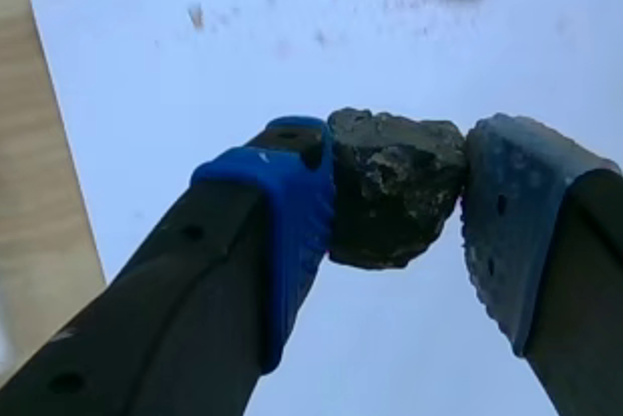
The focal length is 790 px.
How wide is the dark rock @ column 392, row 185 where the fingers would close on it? 2.3cm
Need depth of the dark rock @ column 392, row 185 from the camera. 14.3cm
